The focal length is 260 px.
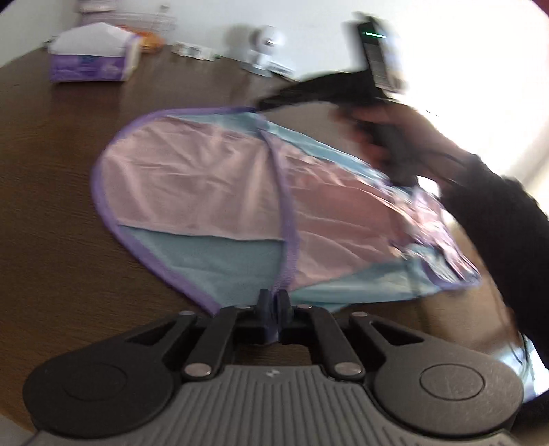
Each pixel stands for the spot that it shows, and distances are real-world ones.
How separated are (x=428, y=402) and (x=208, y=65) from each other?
0.631 meters

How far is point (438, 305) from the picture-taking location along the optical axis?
0.258 metres

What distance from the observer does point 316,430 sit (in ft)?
0.124

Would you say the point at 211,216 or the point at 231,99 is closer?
the point at 211,216

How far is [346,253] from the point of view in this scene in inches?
8.79

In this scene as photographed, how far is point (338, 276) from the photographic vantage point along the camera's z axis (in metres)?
0.207

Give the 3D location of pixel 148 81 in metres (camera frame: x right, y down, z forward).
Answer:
(-0.207, -0.248, 0.330)

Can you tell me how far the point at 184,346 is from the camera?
0.252 feet

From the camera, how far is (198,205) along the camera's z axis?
20.8 cm

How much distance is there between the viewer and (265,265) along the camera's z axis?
0.199 metres

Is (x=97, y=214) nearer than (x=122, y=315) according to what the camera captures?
No

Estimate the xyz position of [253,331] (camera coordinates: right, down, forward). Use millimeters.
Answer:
(-8, 38, 94)

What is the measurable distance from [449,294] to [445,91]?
735 mm

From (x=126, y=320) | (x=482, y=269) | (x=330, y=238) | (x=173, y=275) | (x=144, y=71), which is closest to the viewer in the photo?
(x=126, y=320)

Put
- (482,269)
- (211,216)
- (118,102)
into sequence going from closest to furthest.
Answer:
(211,216), (118,102), (482,269)

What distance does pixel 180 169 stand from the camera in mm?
225

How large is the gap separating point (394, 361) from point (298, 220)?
18.0cm

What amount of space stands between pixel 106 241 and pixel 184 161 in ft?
0.371

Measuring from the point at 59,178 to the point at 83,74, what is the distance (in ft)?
0.804

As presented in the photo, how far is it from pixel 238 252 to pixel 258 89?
1.338 ft

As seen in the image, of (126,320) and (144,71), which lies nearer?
(126,320)

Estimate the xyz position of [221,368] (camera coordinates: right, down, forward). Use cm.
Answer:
(-1.4, 3.6, 6.1)

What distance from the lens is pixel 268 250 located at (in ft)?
0.683
